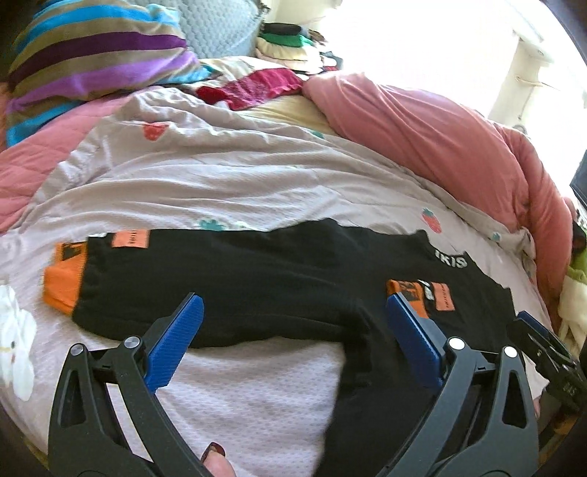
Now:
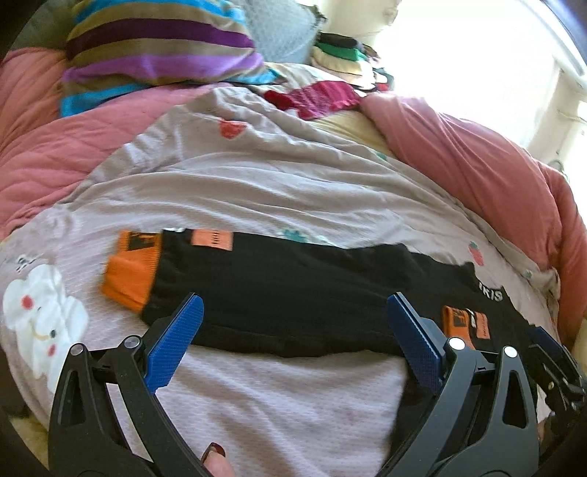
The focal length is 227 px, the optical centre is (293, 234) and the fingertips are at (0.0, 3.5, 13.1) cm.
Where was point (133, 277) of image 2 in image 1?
[65, 284]
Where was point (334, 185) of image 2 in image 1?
[258, 169]
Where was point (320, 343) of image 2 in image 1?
[231, 332]
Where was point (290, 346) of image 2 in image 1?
[199, 336]
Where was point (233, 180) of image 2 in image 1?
[151, 180]
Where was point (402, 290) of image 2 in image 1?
[333, 268]
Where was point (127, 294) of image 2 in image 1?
[61, 300]
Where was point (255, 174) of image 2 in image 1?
[173, 170]
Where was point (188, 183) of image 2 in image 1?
[112, 190]
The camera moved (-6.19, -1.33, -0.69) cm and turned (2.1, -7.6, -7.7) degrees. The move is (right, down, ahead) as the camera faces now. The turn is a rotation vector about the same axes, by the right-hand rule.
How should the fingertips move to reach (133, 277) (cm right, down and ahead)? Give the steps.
In image 1: (65, 284)
Lens distortion: too large to triangulate
Depth ≈ 15.6 cm
Right of the camera ≈ -13.7 cm
Down from the camera ≈ 3.7 cm
Offset = (right, down, depth) - fingertips = (-13.7, 3.7, 15.6) - (0.0, 3.5, 13.1) = (-13.7, 0.2, 2.5) cm
Between the fingers? no
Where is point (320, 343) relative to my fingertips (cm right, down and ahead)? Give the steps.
In image 1: (231, 332)
Lens distortion: too large to triangulate
Depth ≈ 17.0 cm
Right of the camera ≈ 2.2 cm
Down from the camera ≈ 9.0 cm
Offset = (right, down, depth) - fingertips = (2.2, 9.0, 17.0) - (0.0, 3.5, 13.1) = (2.2, 5.5, 3.9) cm
Between the fingers? no
